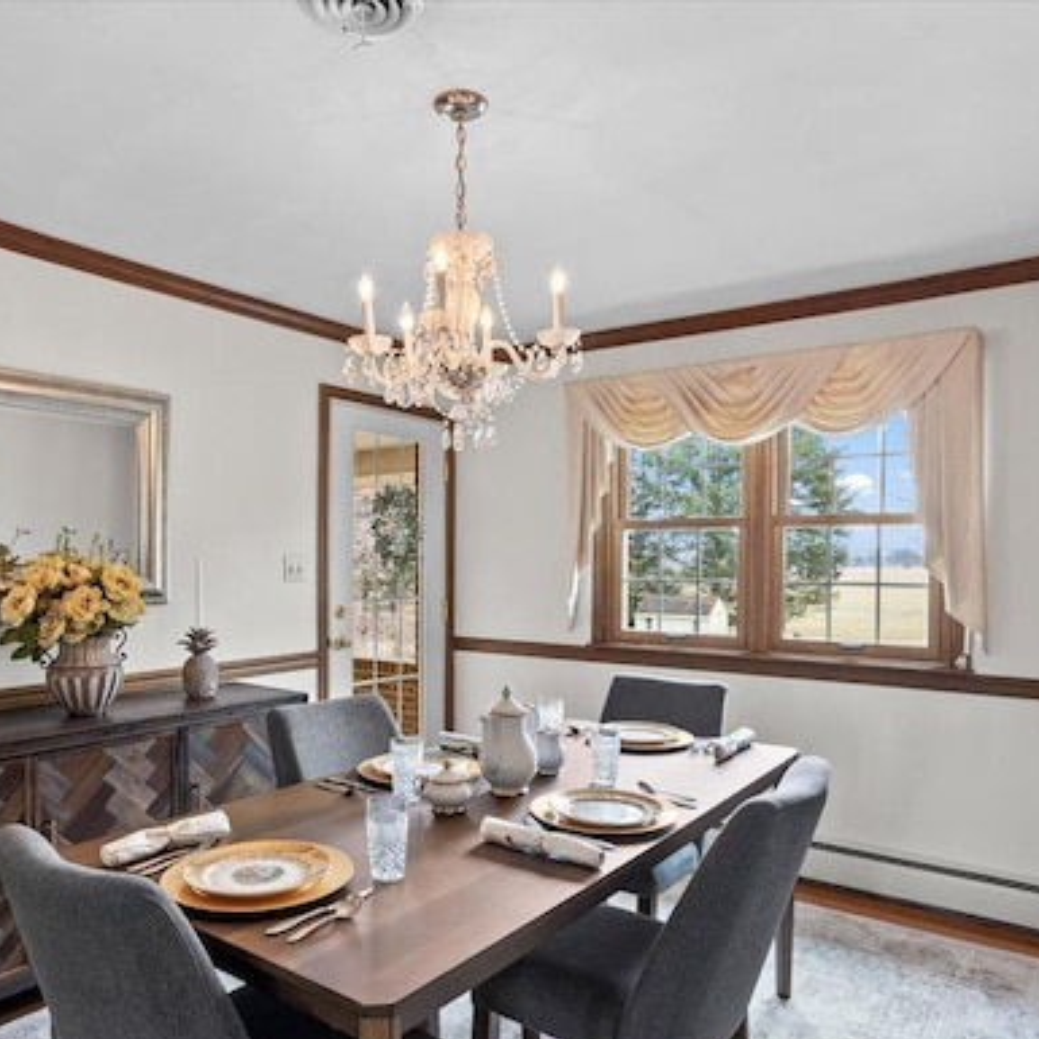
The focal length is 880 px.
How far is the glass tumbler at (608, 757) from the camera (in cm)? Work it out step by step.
Endpoints: (606, 728), (606, 787)
Physical size ≈ 15.2 cm
Apparent size = 787 - 728 = 59 px
Distance = focal length · physical size / apparent size = 880 · 15.2 / 59 = 226.7 cm
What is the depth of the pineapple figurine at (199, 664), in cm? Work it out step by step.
Endpoints: (198, 626), (201, 702)
Physical size ≈ 28.8 cm
Apparent size = √((201 - 198)² + (702 - 626)²) = 76 px
Distance = focal length · physical size / apparent size = 880 · 28.8 / 76 = 333.5 cm
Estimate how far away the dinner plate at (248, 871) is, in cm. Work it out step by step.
Endpoints: (183, 871), (327, 868)
Physical size ≈ 26.6 cm
Apparent size = √((327 - 183)² + (871 - 868)²) = 144 px
Distance = focal length · physical size / apparent size = 880 · 26.6 / 144 = 162.6 cm
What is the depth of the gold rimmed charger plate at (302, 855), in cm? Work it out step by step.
Endpoints: (160, 887), (354, 867)
Physical size ≈ 34.8 cm
Apparent size = √((354 - 160)² + (887 - 867)²) = 195 px
Distance = focal length · physical size / apparent size = 880 · 34.8 / 195 = 157.0 cm
